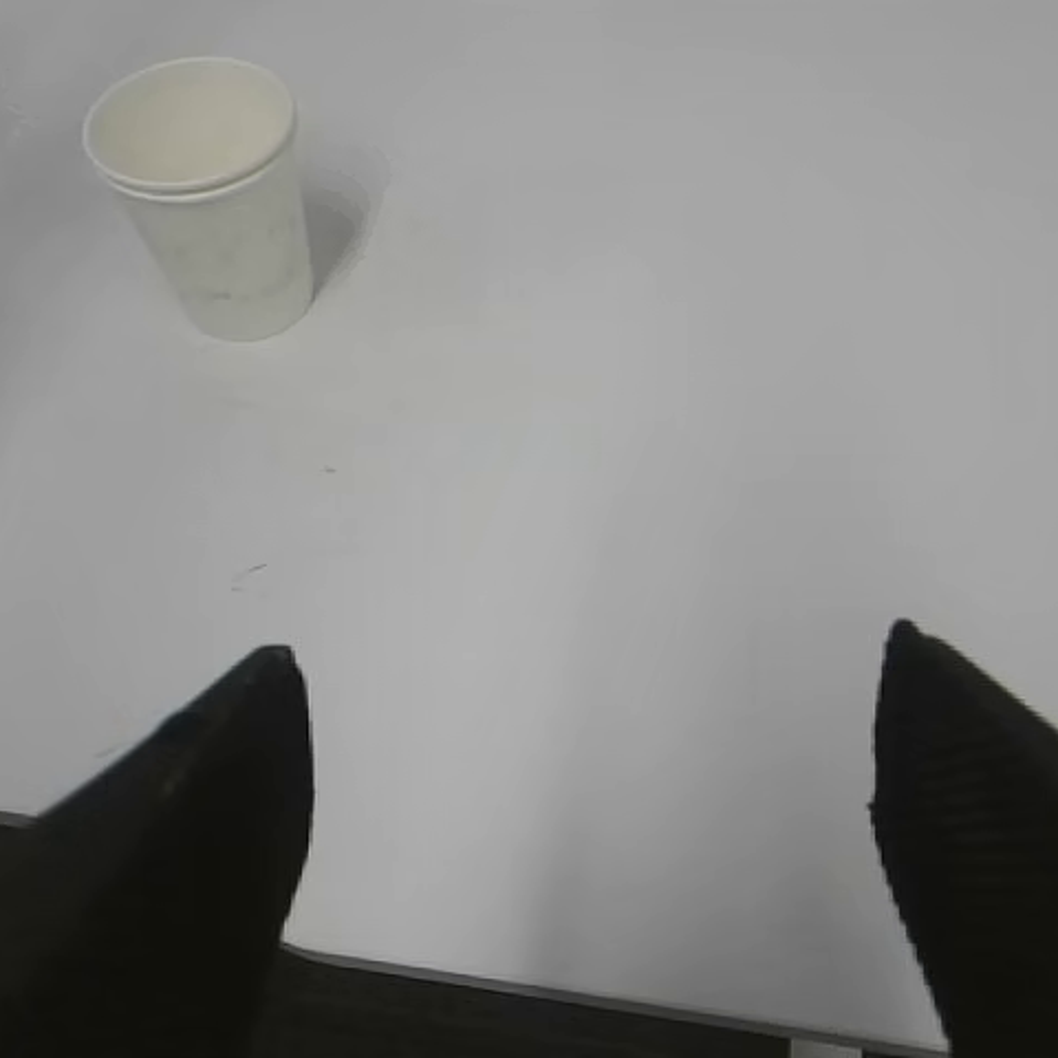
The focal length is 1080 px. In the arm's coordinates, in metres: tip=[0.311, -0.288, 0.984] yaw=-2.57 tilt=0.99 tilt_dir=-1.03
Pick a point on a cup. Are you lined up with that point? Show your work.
Cup: pixel (208, 197)
Going straight down, the gripper lands at: (546, 995)
Gap right in the picture ≈ -0.121 m
Gap up in the picture ≈ 0.244 m
Picture right, in the arm's axes = (cos(yaw), sin(yaw)) = (cos(-2.57), sin(-2.57)) = (-0.841, -0.541)
Picture up, in the arm's axes = (-sin(yaw), cos(yaw)) = (0.541, -0.841)
Move = gap right × picture right + gap up × picture up = -0.121 × (-0.841, -0.541) + 0.244 × (0.541, -0.841) = (0.234, -0.140) m
Target = tip + move = (0.311, -0.288) + (0.234, -0.140) = (0.545, -0.428) m
Length of the move = √(0.234² + (-0.140)²) = 0.273 m
Lined up (within 0.02 m)? 0.273 ≥ 0.02, so no
